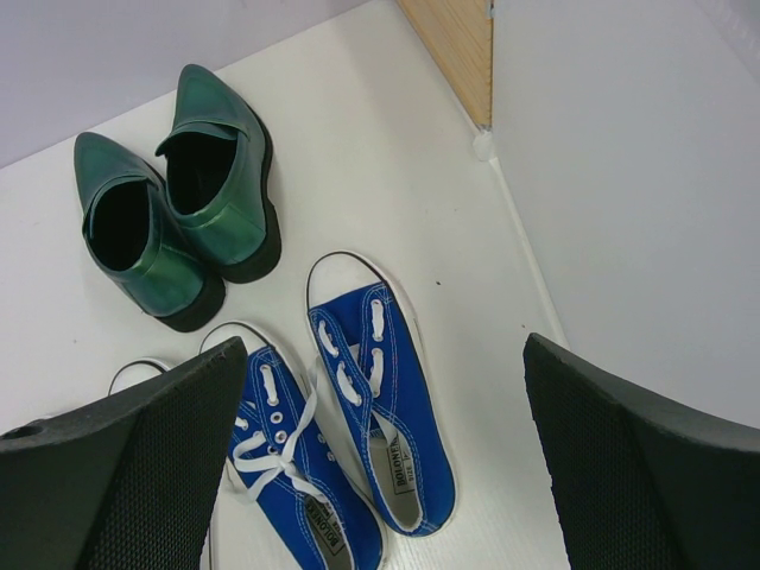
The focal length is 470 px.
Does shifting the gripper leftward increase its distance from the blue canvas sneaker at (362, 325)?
no
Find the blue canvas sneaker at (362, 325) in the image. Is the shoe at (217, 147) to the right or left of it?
left
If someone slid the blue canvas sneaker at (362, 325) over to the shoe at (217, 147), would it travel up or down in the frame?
up
